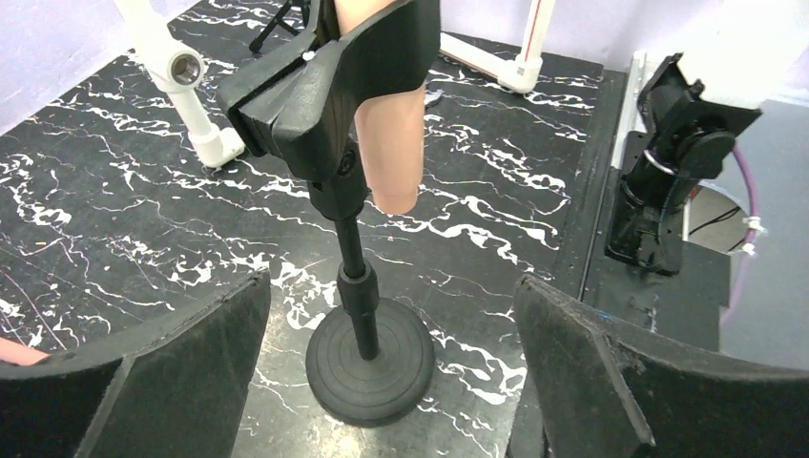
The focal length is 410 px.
**Question:** What is the remaining forward travel for the fingers to reach the white pipe near (173, 62), in cm?
**Answer:** about 25.9 cm

**Question:** How much approach distance remains between the fingertips and the peach plastic toy microphone near (388, 118), in cm?
**Answer:** about 6.4 cm

**Question:** Are you pointing at the peach plastic toy microphone near (388, 118) closely enough that the miss is under 1 cm?
**Answer:** no

**Question:** How far should you strafe to line up with the white pipe near (173, 62), in cm?
**Answer:** left 19.3 cm

